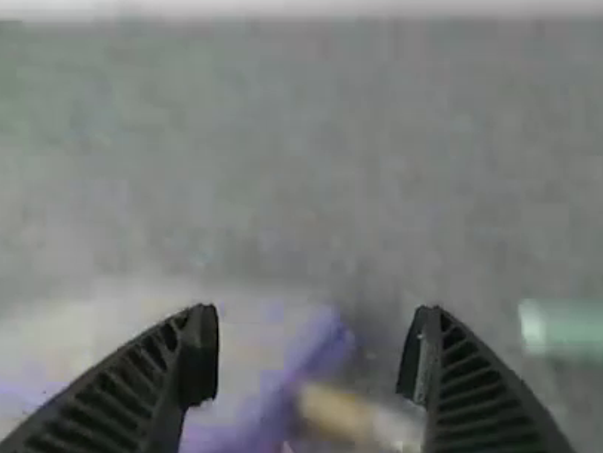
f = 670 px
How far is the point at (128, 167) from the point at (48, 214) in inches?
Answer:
2.4
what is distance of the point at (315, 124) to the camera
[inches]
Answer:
17.1
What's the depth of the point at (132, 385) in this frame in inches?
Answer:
4.0
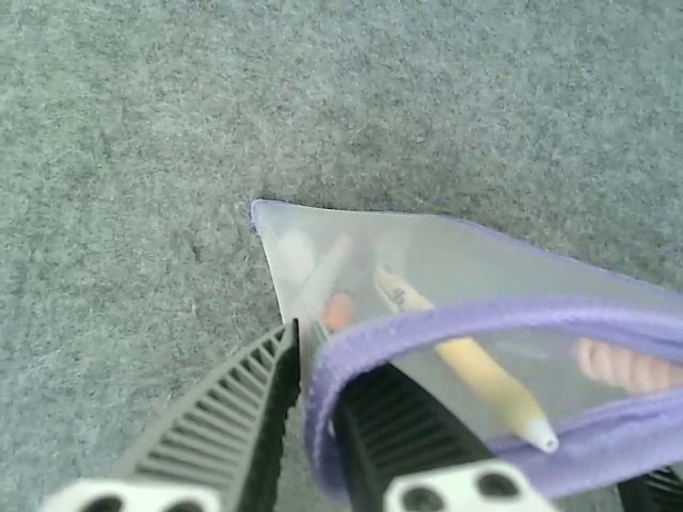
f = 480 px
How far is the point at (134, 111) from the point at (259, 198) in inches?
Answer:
3.4
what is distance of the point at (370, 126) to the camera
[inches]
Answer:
12.5
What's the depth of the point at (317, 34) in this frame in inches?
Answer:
12.4
